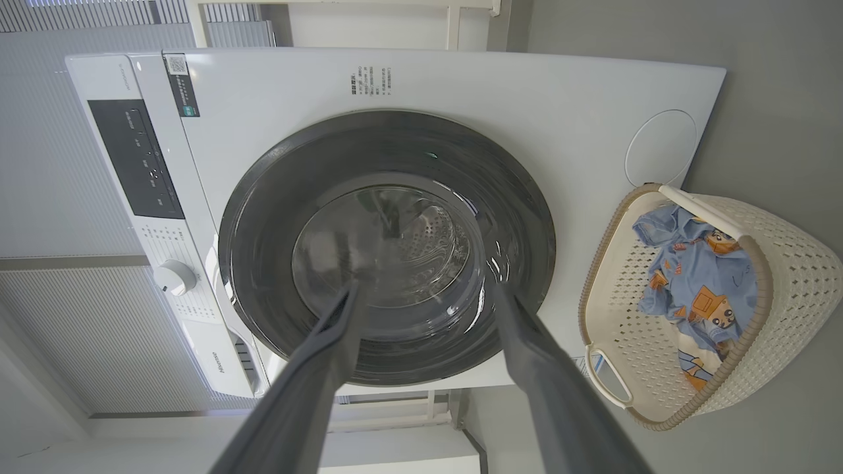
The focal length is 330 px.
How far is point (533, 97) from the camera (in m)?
0.388
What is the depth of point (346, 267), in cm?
51.6
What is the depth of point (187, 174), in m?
0.395
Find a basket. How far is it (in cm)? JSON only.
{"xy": [627, 334], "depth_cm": 51.7}
